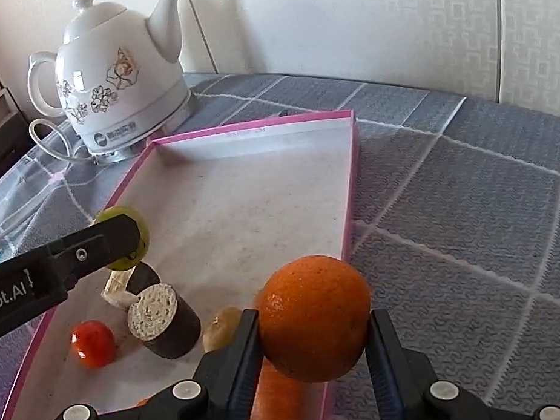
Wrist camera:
[request] How broad is the orange at (313, 304)? Give it in cm.
[reply] 3.3
[request] At what distance from the camera does the tray appear? Give it in cm.
[reply] 26.9
[request] How far from the camera would you say the orange at (313, 304) is? Give it in cm.
[reply] 10.7
